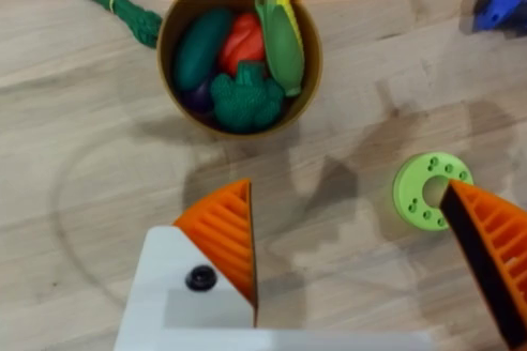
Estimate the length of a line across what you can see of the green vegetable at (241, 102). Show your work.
Real span ≈ 6.1 cm
Opposite edges: (217, 120), (272, 79)
Span in pixels = sqrt((272 - 217)^2 + (120 - 79)^2) = 69 px
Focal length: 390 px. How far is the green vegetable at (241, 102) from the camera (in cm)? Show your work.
Depth = focal length * real span / span in pixels = 390 * 6.1 / 69 = 34.5 cm
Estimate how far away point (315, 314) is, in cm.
44.9
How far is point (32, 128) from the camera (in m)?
0.401
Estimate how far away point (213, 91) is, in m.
0.351
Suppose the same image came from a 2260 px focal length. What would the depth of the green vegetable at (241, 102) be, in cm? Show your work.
Depth = focal length * real span / span in pixels = 2260 * 6.1 / 69 = 199.8 cm
